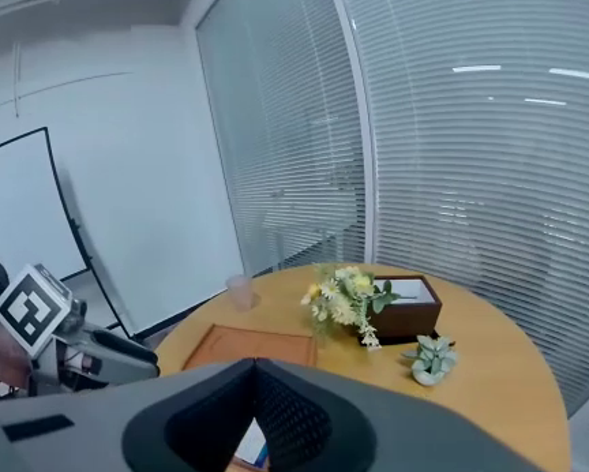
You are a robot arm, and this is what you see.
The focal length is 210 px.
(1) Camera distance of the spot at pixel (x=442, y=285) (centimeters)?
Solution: Estimated at 63.2 centimeters.
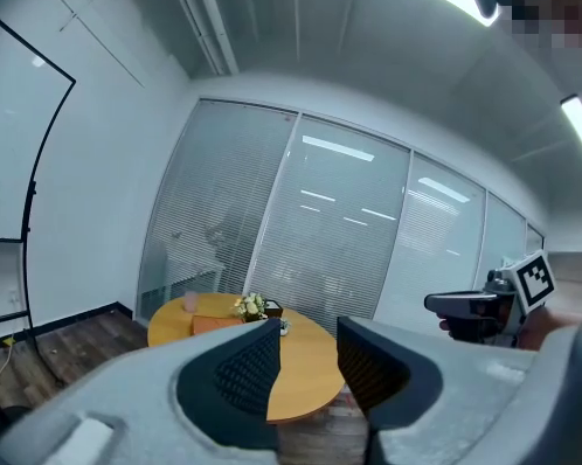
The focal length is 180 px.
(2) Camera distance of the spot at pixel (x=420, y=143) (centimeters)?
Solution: Estimated at 135.3 centimeters.
